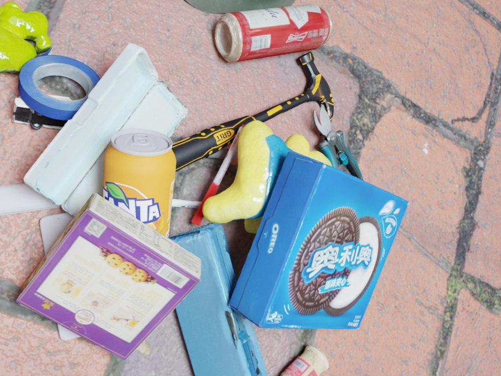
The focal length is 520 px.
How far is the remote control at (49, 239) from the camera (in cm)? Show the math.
Edge pixels: (56, 213), (62, 340)
Physical span across the view ≈ 15.0 cm
Span in the image = √((62 - 56)² + (340 - 213)²) = 127 px
Distance = focal length · physical span / span in the image = 520 · 15.0 / 127 = 61.4 cm
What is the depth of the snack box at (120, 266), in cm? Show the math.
Edge pixels: (54, 244), (167, 315)
Physical span across the view ≈ 14.7 cm
Span in the image = √((167 - 54)² + (315 - 244)²) = 133 px
Distance = focal length · physical span / span in the image = 520 · 14.7 / 133 = 57.5 cm
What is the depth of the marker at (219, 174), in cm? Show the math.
Edge pixels: (242, 128), (194, 224)
Physical span across the view ≈ 13.9 cm
Span in the image = √((242 - 194)² + (224 - 128)²) = 107 px
Distance = focal length · physical span / span in the image = 520 · 13.9 / 107 = 67.6 cm
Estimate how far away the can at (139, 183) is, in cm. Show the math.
Edge pixels: (156, 131), (156, 231)
Physical span across the view ≈ 11.4 cm
Span in the image = 231 - 131 = 100 px
Distance = focal length · physical span / span in the image = 520 · 11.4 / 100 = 59.3 cm
